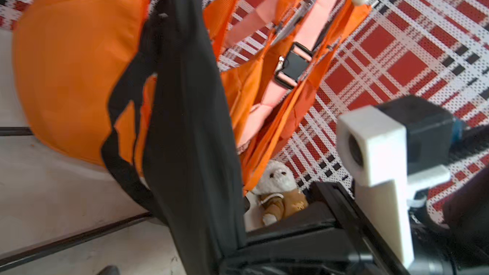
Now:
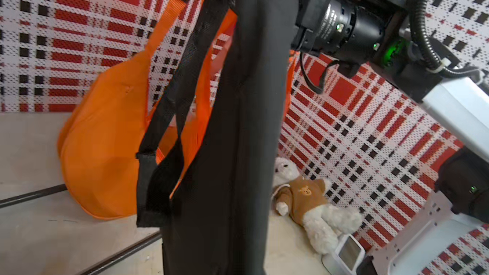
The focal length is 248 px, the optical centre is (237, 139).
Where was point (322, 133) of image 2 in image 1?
[328, 146]
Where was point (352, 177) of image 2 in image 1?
hidden
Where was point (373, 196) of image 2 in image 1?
hidden
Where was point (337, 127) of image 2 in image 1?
hidden
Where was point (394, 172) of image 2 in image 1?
hidden
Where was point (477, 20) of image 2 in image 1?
out of view
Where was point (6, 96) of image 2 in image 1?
out of view
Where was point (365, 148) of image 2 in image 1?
hidden
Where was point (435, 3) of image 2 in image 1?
out of view
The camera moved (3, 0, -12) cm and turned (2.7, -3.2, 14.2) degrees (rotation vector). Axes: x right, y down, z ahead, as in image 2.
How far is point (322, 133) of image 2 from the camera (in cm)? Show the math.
Match in image 1: (328, 146)
Lens distortion: small
Corrected for the turn = (328, 146) rotated by (-2.7, 3.2, -14.2) degrees = (344, 133)
Disparity in x = 344 − 322 = 22 px
Pixels from centre = 344 − 237 = 107 px
Depth = (focal length × move right − pixels from centre × move ahead) ÷ disparity = (248 × 3 − 107 × (-12)) ÷ 22 = (744 − (-1284)) ÷ 22 = 2028 ÷ 22 = 92.2 cm
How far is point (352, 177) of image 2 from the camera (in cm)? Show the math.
Match in image 1: hidden, so can't triangulate
Depth by eye ≈ 84.6 cm
